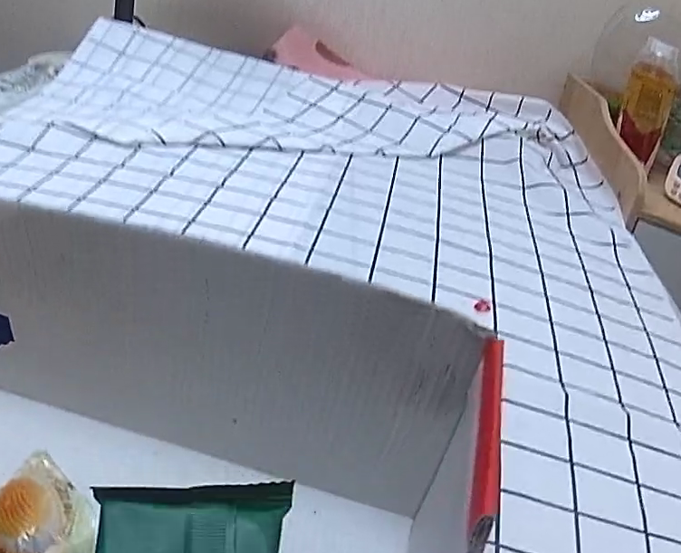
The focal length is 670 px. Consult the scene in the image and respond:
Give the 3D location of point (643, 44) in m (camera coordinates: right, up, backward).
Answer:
(0.431, 0.335, -0.836)

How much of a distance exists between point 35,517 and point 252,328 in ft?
0.366

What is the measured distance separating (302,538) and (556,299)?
0.329 meters

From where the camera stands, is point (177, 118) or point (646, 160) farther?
point (646, 160)

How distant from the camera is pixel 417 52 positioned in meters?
0.975

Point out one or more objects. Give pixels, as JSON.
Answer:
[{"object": "small clear-wrapped pastry", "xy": [20, 519]}]

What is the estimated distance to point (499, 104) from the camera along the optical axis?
82.5cm

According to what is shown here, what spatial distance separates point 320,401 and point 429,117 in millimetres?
579

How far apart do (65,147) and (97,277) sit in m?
0.369

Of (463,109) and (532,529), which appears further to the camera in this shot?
(463,109)

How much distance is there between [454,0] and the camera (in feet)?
3.059

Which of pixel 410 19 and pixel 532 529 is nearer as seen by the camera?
pixel 532 529

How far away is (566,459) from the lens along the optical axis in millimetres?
361

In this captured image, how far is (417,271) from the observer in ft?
1.672

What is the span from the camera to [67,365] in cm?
29.1

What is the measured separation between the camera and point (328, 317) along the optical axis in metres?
0.260

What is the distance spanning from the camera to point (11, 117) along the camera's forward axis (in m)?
0.638

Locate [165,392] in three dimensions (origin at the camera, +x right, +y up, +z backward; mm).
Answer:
(-77, -51, -289)
